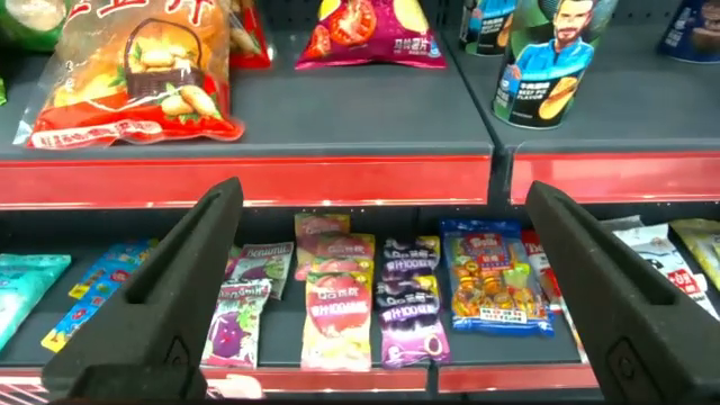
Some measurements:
How far is the dark can located at (551,62) from me, looking through this camera? Roughly is fine. Answer: Around 28 centimetres.
The spot at pixel (662,329) is how far from the camera? Roughly is fine. Answer: Maybe 7 centimetres.
Which is nearer to the camera, would you say: the spot at pixel (43,156) or the spot at pixel (287,342)? Answer: Looks like the spot at pixel (43,156).
Range to the spot at pixel (695,339)? Roughly is fine. Answer: 7 centimetres, roughly.
Are the camera and the spot at pixel (180,143) separated by more than 10 centimetres? Return a boolean. Answer: true
How much distance separates the camera from the spot at pixel (403,311)? Roughly is fine. Answer: That's 63 centimetres.
How far does the camera sit from the spot at pixel (38,98)? Roughly is fine. Answer: The spot at pixel (38,98) sits about 31 centimetres away.
Find the distance between the spot at pixel (695,339) and the dark can located at (551,62). Roughly is fine. Answer: About 26 centimetres apart.
